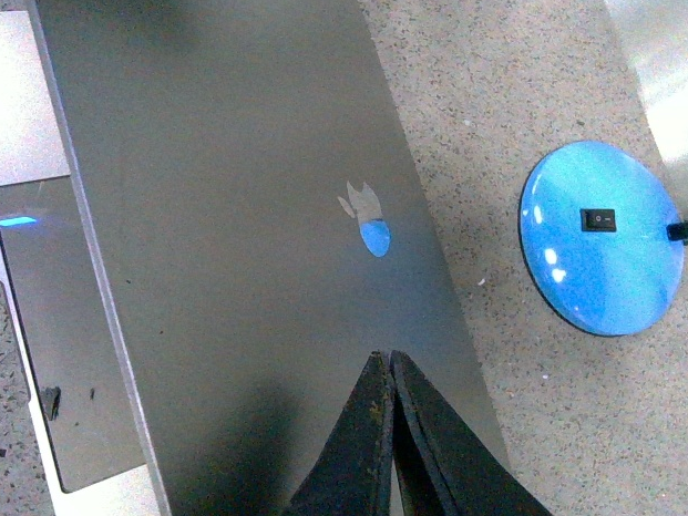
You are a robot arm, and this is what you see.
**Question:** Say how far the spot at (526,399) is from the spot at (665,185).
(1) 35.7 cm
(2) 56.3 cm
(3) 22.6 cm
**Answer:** 3

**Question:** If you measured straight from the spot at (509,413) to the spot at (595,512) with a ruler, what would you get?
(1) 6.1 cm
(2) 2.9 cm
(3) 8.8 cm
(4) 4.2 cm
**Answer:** 3

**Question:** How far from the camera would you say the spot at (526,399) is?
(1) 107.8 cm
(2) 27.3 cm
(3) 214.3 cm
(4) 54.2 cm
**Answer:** 2

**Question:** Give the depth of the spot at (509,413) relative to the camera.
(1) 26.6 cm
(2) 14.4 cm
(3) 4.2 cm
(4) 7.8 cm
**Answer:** 1

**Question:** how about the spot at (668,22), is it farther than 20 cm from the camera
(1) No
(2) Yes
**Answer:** 2

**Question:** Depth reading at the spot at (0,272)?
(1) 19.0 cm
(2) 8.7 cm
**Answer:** 1

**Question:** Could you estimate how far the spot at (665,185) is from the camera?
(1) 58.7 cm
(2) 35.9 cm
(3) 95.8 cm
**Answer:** 2

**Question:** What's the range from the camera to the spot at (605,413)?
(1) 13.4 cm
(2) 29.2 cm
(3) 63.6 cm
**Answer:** 2

